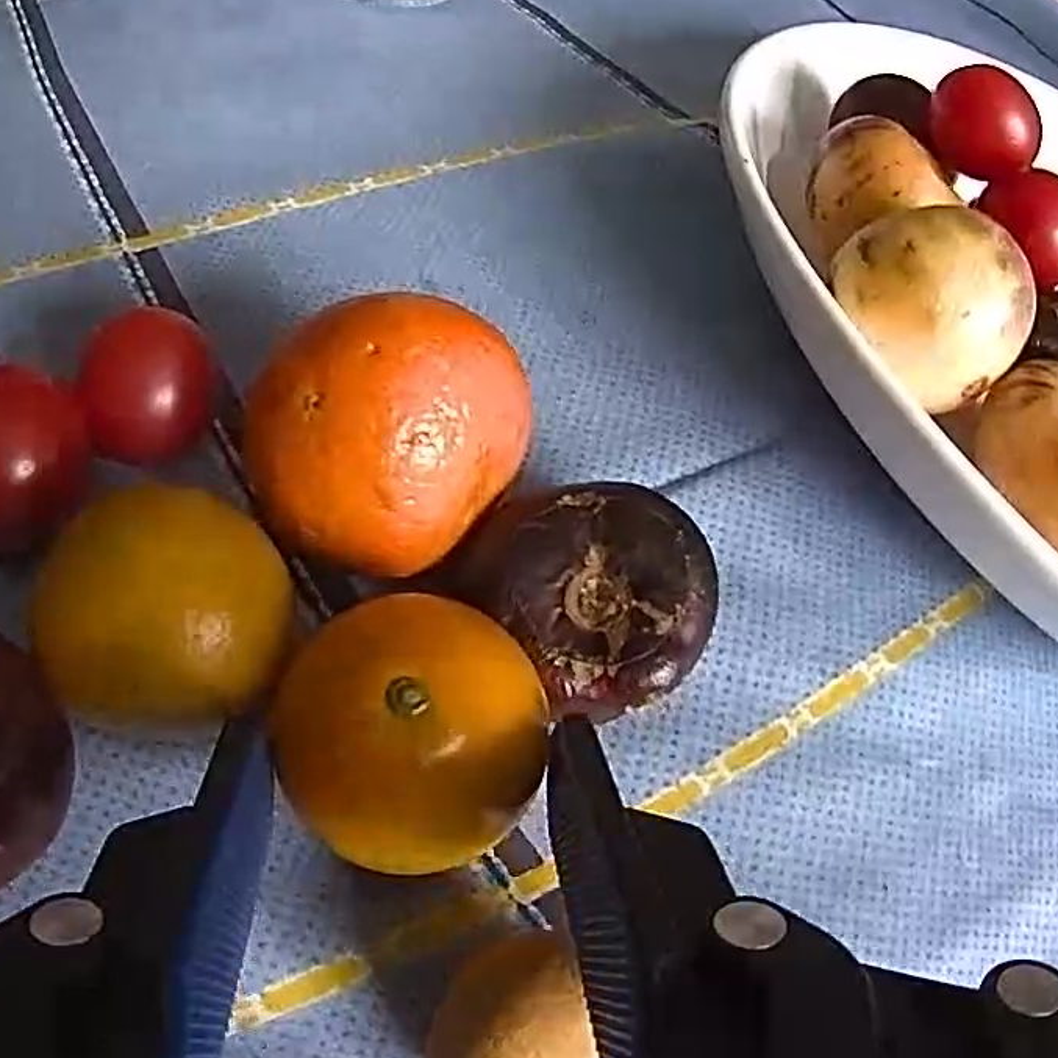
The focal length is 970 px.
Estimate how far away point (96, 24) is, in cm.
26.9
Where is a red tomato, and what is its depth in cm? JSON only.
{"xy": [141, 383], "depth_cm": 15.5}
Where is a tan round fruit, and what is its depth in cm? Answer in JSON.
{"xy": [505, 1046], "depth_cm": 10.1}
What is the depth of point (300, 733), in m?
0.117
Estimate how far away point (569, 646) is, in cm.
14.0
